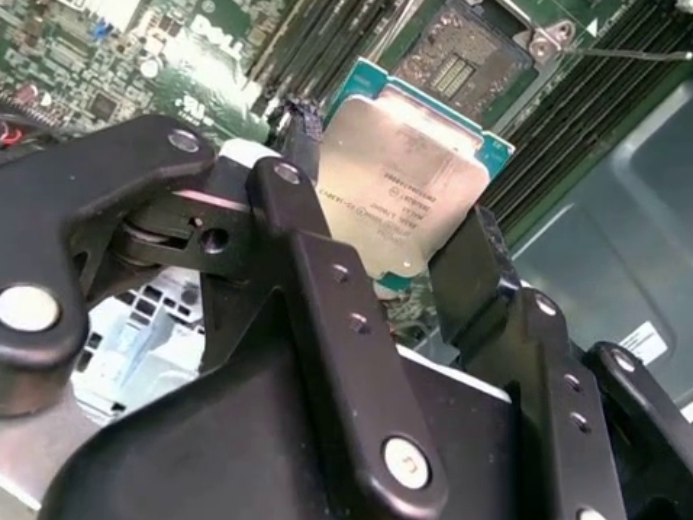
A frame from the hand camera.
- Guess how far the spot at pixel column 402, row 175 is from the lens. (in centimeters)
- about 14.7 centimeters
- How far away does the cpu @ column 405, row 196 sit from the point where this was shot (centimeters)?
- about 15.0 centimeters
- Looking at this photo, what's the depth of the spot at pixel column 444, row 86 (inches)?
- about 10.8 inches
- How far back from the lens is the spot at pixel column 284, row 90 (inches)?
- about 10.7 inches
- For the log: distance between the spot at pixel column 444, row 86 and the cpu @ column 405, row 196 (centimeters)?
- about 14.4 centimeters
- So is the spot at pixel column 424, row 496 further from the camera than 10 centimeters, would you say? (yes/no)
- no
